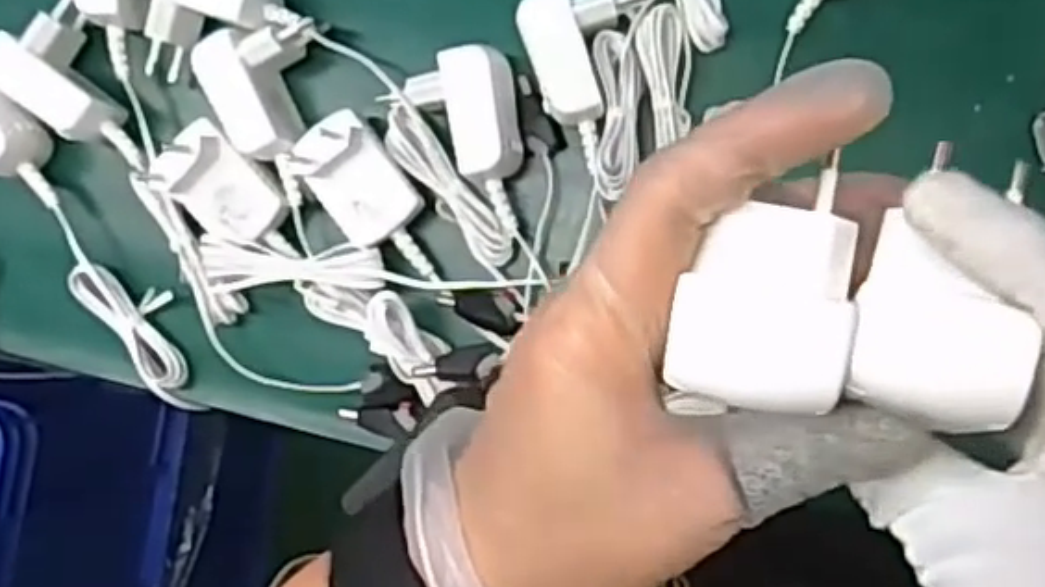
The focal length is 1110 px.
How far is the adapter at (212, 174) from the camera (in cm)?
51.6
